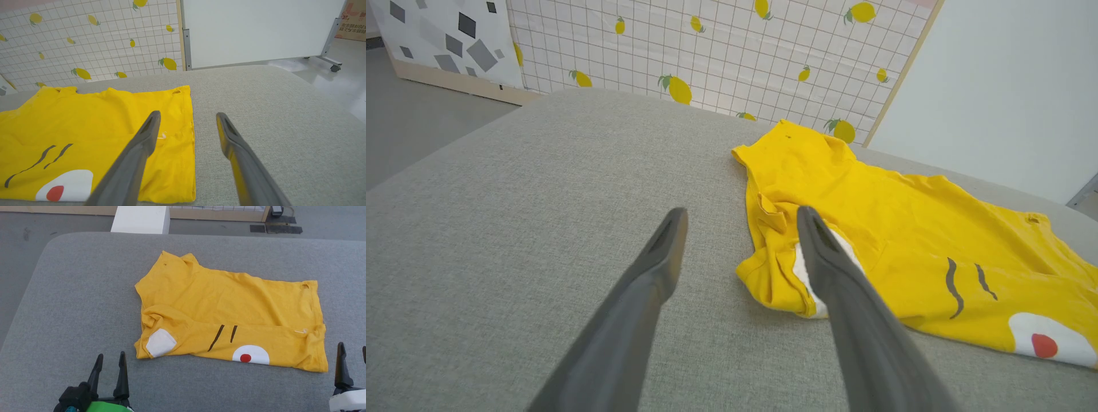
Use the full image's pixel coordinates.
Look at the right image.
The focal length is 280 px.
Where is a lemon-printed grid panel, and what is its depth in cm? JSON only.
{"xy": [709, 51], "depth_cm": 85.8}
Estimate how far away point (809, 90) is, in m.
0.894
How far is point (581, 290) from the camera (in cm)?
18.9
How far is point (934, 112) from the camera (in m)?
1.050
